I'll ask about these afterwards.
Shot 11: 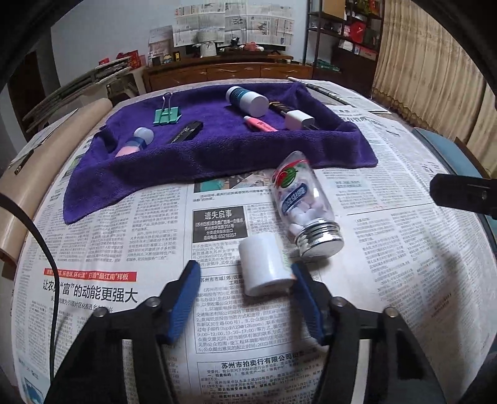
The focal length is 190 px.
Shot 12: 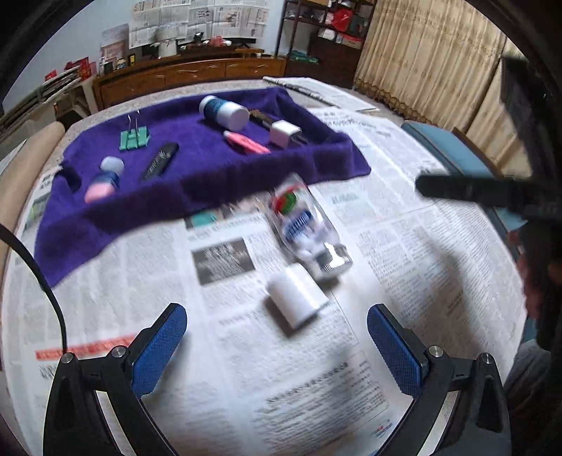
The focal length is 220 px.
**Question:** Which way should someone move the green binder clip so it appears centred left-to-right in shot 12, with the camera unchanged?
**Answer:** right

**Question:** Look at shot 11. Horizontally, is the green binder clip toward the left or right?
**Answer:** left

